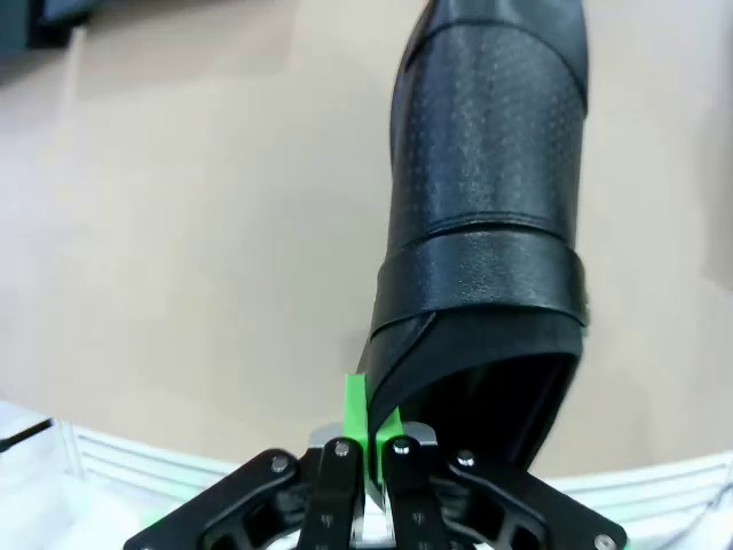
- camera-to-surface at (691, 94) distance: 22 cm
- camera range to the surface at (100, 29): 28 cm
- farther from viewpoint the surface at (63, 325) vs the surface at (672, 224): the surface at (63, 325)
